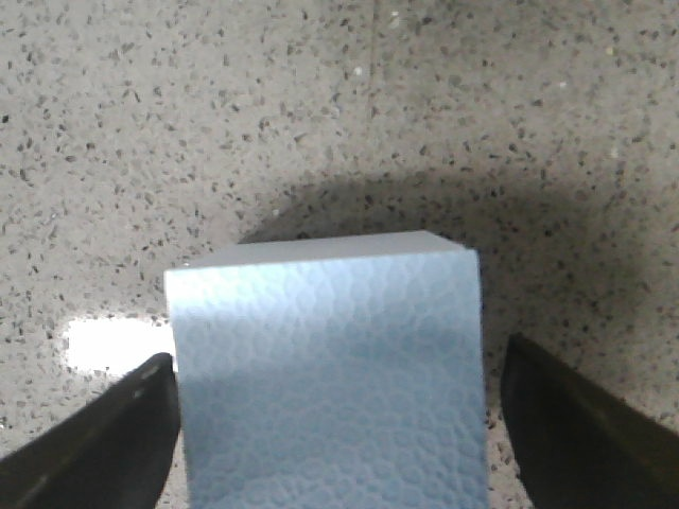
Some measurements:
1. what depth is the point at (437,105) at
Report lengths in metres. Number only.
0.155
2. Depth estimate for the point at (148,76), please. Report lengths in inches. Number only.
6.1
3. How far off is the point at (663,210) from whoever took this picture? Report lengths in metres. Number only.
0.156
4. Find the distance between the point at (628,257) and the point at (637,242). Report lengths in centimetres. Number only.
0.5
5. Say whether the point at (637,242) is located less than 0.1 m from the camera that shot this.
No
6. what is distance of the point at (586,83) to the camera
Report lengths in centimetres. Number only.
15.4
